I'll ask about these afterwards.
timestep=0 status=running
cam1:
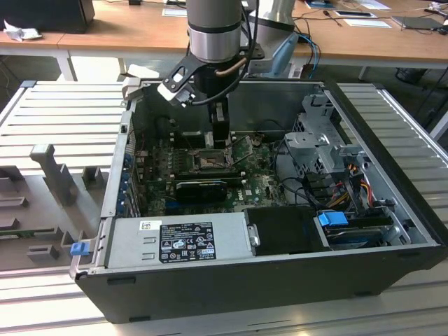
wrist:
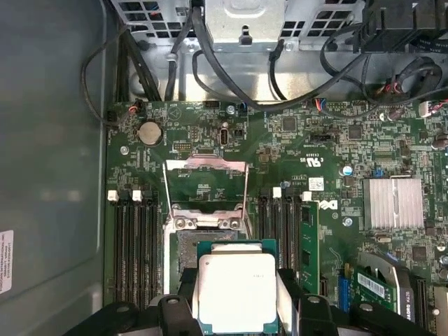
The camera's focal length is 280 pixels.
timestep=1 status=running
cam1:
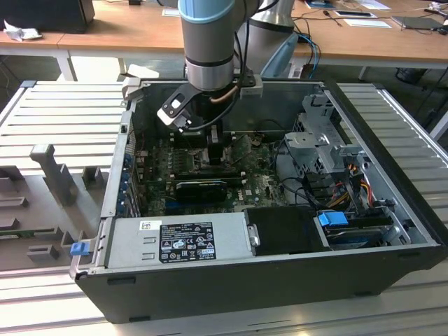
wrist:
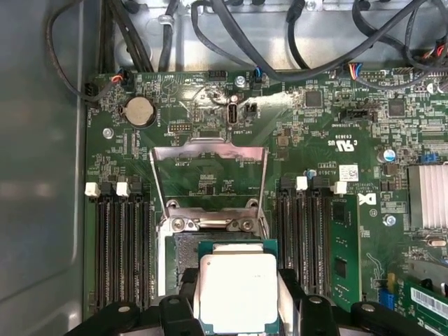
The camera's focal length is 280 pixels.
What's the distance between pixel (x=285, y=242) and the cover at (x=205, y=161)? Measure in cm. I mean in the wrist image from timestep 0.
10 cm
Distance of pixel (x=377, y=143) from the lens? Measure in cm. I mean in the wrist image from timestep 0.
24 cm
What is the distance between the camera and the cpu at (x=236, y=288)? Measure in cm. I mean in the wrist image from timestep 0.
15 cm
